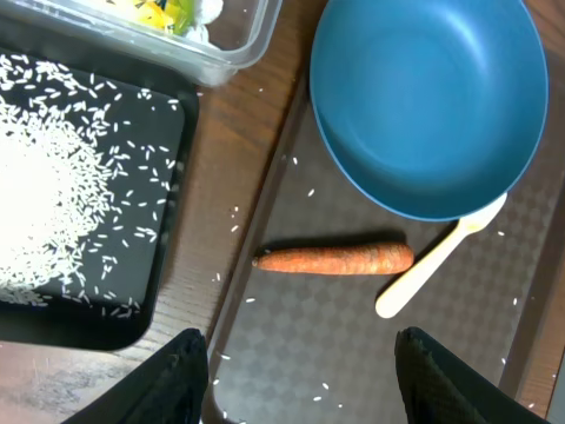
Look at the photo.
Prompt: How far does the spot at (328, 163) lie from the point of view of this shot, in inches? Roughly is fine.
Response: Roughly 12 in from the viewpoint.

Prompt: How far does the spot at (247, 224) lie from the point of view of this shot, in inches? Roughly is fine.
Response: Roughly 12 in from the viewpoint.

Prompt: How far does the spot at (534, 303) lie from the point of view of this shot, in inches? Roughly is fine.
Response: Roughly 14 in from the viewpoint.

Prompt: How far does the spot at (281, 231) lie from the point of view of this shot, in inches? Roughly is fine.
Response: Roughly 12 in from the viewpoint.

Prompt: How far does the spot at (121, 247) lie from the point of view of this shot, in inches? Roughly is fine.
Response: Roughly 11 in from the viewpoint.

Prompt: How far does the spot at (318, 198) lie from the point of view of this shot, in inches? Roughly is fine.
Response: Roughly 12 in from the viewpoint.

